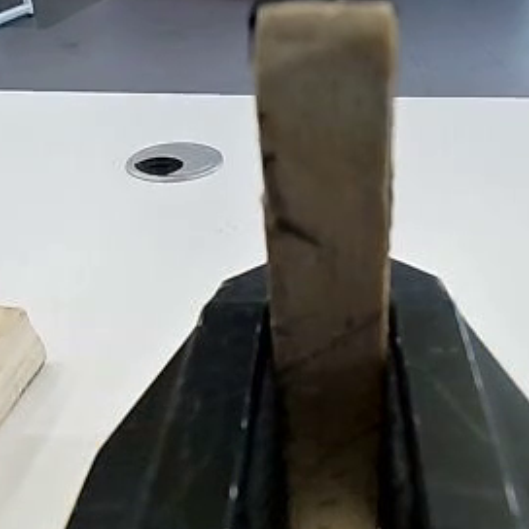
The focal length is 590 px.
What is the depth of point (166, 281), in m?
0.243
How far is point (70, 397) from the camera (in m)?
0.192
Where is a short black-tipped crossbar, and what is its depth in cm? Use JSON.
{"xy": [327, 183], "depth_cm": 5.9}
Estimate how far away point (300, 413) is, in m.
0.068
